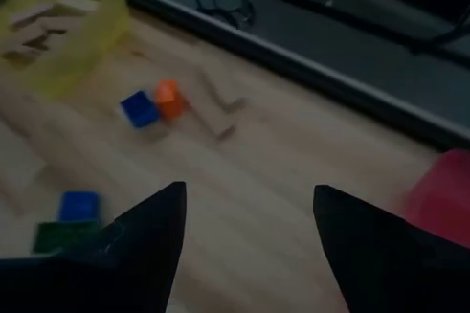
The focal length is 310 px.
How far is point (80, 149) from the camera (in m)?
0.379
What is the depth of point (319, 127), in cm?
35.9
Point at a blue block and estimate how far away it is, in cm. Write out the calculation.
Position in the image: (79, 207)
Edges: (60, 206), (98, 206)
Span in pixels = 98 - 60 = 38 px
Real span ≈ 3.8 cm
Depth = focal length · real span / span in pixels = 310 · 3.8 / 38 = 31.0 cm
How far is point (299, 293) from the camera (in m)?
0.286
